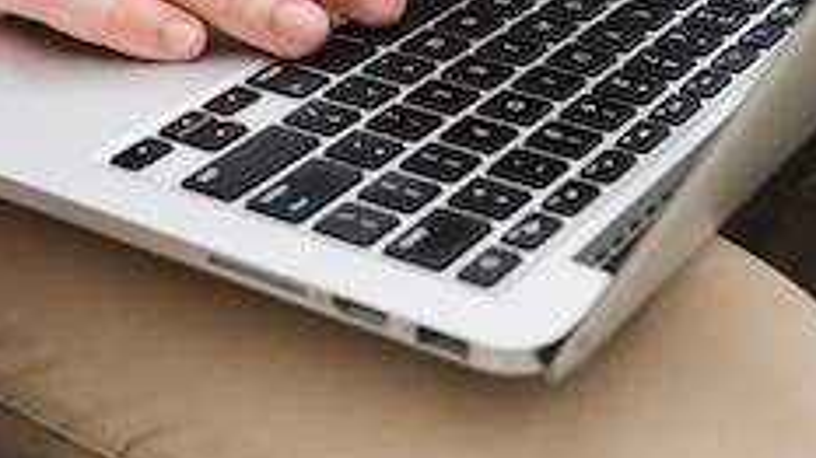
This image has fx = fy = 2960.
Prompt: For this image, determine the depth of the keyboard key at (250, 162). No need to be exact. Tell me briefly.
Response: Roughly 0.80 metres from the viewpoint.

Prompt: From the camera, how far is the laptop keyboard? No need to be exact. Tell me briefly.
Response: 0.85 metres.

